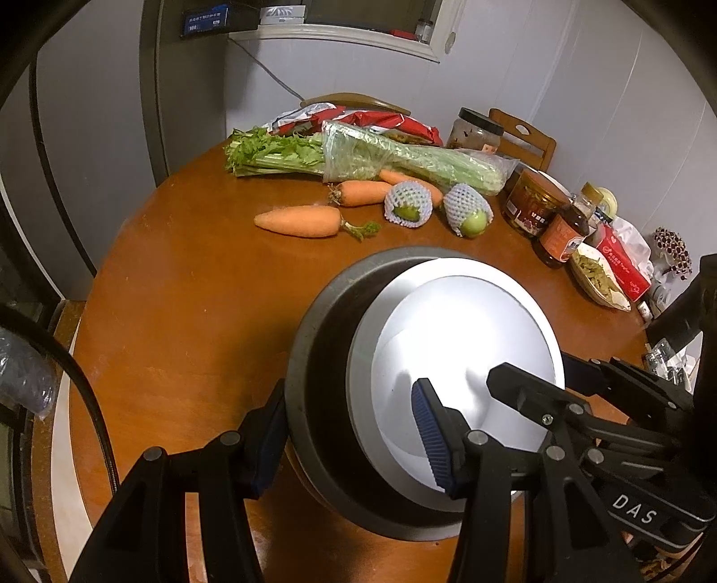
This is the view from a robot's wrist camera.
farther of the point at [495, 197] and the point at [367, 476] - the point at [495, 197]
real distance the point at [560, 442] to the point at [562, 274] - 16 inches
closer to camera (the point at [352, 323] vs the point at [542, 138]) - the point at [352, 323]
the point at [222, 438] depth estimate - 3 inches
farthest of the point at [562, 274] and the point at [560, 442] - the point at [562, 274]
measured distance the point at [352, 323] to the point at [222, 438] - 3 inches
